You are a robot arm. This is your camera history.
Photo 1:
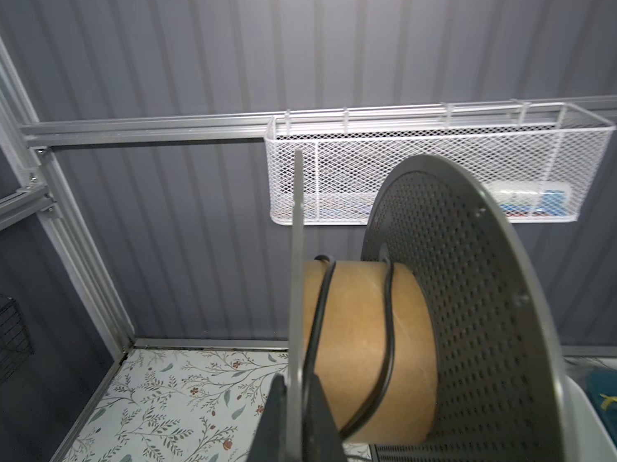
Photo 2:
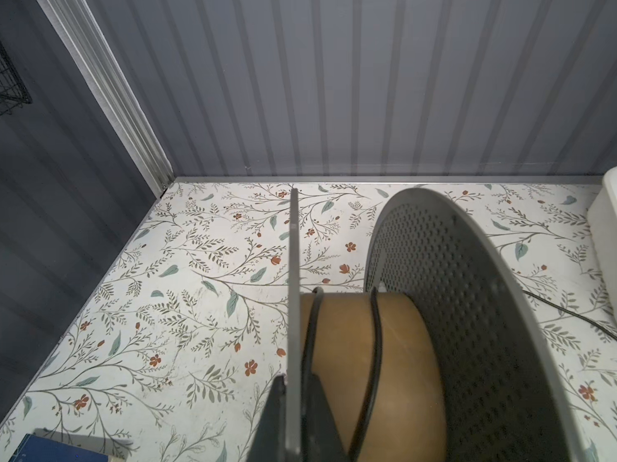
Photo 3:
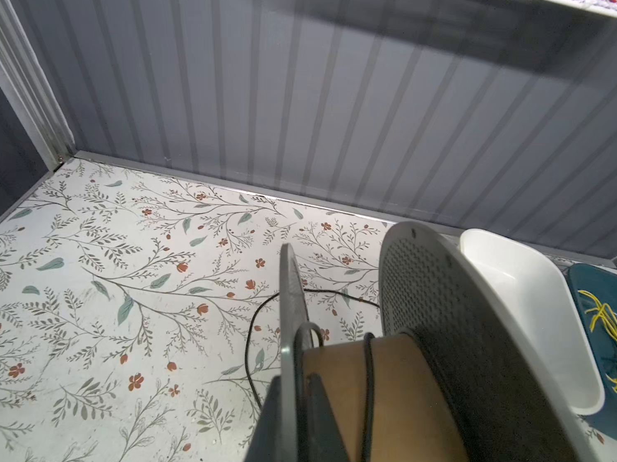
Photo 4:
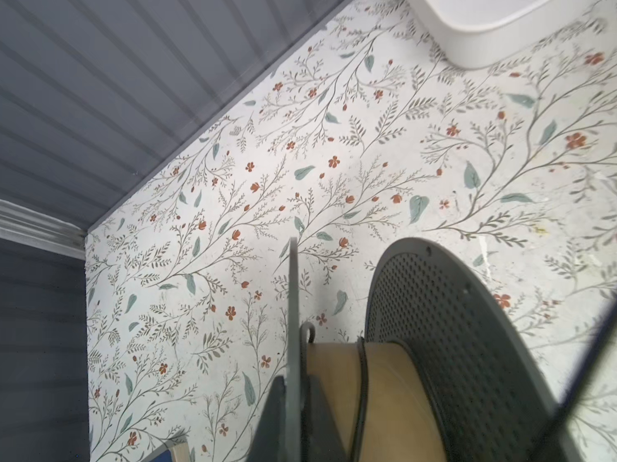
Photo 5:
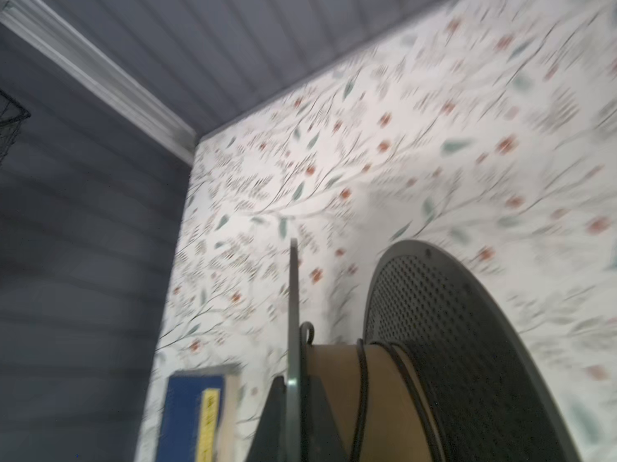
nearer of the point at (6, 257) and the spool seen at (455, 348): the spool seen at (455, 348)
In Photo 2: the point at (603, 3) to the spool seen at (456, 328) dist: 477mm
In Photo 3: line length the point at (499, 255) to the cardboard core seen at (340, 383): 505mm
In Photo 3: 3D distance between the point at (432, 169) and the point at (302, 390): 523mm
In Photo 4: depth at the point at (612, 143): 269mm
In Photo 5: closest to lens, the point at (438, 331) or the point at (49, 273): the point at (438, 331)
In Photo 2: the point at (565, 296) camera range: 349mm
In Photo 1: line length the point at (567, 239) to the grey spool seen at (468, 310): 579mm
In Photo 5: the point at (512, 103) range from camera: 303mm
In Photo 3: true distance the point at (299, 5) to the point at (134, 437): 515mm
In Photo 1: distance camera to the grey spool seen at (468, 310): 103mm
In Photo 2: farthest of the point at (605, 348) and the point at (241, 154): the point at (241, 154)
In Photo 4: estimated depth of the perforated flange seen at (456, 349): 106mm
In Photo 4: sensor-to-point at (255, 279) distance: 370mm
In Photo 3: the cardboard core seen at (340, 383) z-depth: 113mm
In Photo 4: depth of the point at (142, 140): 531mm
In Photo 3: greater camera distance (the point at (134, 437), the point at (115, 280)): the point at (115, 280)
